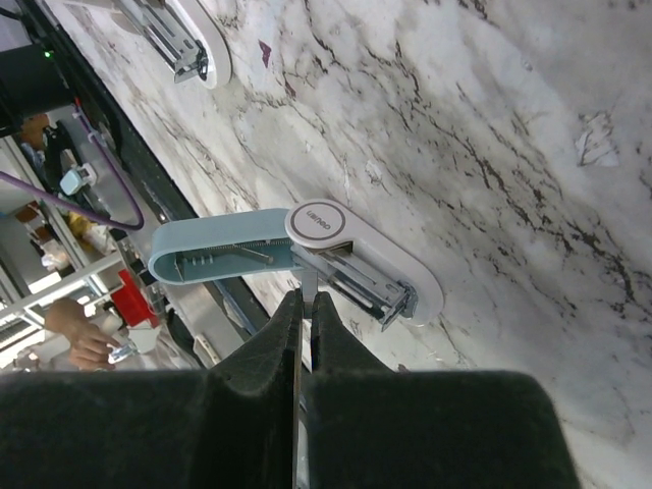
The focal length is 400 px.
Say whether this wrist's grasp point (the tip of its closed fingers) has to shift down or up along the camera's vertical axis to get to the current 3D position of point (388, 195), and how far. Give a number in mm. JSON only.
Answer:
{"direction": "up", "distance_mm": 37}

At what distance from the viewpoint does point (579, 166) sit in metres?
0.084

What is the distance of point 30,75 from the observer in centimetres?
38.6

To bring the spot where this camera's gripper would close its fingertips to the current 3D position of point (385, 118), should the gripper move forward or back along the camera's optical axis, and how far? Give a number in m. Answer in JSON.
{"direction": "back", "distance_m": 0.029}

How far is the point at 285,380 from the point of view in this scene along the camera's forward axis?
73mm

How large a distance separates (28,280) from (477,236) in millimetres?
2501

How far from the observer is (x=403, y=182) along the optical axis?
128mm

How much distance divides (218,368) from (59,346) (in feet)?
3.617

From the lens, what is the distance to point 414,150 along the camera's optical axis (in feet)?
0.386

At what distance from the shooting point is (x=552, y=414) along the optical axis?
0.032 meters

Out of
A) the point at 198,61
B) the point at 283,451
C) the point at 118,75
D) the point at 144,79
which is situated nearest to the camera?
the point at 283,451

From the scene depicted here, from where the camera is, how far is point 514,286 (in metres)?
0.115

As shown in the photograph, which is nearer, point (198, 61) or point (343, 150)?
point (343, 150)

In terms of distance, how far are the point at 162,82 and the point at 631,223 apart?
25.0 centimetres

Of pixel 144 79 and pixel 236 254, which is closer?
pixel 236 254

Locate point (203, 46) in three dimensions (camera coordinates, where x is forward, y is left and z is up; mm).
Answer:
(164, 52, 83)

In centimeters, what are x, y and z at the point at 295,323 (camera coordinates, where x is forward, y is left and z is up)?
(10.8, 0.9, -2.1)

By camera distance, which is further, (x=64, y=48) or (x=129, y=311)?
(x=129, y=311)

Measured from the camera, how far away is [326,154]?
0.152m

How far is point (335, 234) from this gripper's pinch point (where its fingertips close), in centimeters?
2.6

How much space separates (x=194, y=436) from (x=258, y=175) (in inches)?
7.24

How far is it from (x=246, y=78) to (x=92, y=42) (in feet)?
0.765

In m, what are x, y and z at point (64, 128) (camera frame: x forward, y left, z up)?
(0.712, 0.477, 0.214)

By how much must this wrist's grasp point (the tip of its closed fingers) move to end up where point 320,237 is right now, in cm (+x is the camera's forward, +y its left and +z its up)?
(0.0, -0.3, 2.3)

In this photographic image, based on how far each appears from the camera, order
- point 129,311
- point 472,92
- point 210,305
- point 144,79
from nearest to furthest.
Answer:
point 472,92
point 144,79
point 210,305
point 129,311

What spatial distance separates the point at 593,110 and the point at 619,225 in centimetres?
2.5

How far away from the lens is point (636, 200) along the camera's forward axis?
0.079 metres
